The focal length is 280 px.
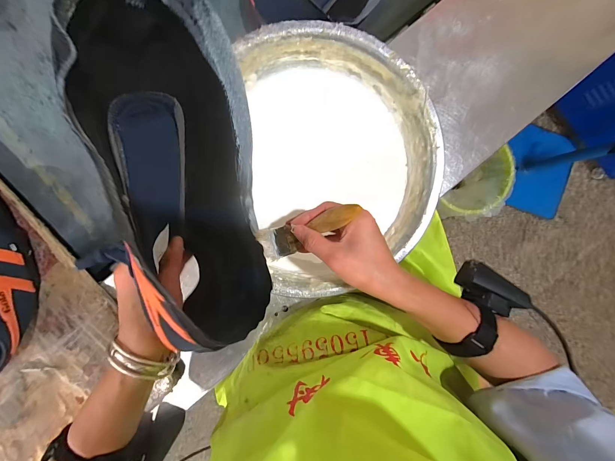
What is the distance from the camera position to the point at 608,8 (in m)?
0.452

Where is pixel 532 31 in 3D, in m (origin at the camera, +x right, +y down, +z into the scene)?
(0.385, -0.341, 0.480)

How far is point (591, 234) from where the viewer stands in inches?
44.44

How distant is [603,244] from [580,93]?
0.598 meters

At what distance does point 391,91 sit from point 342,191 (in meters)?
0.153

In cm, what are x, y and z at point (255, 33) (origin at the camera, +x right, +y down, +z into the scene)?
(-6.3, -23.7, 33.6)

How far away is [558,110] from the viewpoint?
1.116 metres

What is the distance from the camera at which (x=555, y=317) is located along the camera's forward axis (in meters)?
1.128

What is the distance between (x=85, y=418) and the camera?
24.3cm

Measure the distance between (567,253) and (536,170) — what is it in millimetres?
370

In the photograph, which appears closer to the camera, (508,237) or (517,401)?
(517,401)

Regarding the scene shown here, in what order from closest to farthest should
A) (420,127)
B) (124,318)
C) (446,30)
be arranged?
1. (124,318)
2. (420,127)
3. (446,30)

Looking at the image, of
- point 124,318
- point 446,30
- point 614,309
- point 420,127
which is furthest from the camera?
point 614,309

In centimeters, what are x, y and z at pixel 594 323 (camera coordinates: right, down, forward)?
(113.5, 36.7, 110.8)

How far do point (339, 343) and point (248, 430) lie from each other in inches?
5.55

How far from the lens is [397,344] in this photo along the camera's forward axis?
11.12 inches

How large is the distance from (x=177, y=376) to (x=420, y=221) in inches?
16.95

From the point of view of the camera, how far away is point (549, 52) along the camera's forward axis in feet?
1.550

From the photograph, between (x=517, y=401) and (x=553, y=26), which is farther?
(x=553, y=26)

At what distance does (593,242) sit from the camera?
44.32 inches

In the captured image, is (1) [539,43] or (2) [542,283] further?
(2) [542,283]

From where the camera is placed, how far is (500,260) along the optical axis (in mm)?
1144

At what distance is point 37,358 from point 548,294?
5.118 ft
